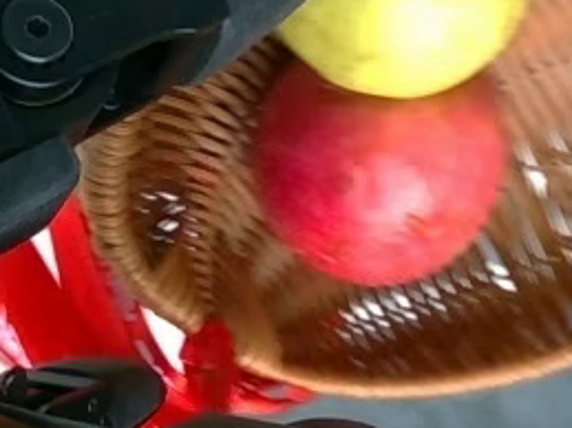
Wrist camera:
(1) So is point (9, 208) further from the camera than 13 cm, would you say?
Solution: No
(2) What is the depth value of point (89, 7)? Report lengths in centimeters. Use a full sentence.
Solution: In this image, the depth of point (89, 7) is roughly 8.4 cm.
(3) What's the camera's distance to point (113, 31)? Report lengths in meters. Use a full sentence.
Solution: Along the camera's viewing axis, point (113, 31) is 0.085 m out.
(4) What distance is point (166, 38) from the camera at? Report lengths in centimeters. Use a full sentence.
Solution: Measured from the camera, point (166, 38) is 8.9 cm away.
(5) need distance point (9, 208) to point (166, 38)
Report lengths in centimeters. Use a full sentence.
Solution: The straight-line distance between point (9, 208) and point (166, 38) is 2.4 cm.
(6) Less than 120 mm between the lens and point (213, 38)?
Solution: Yes
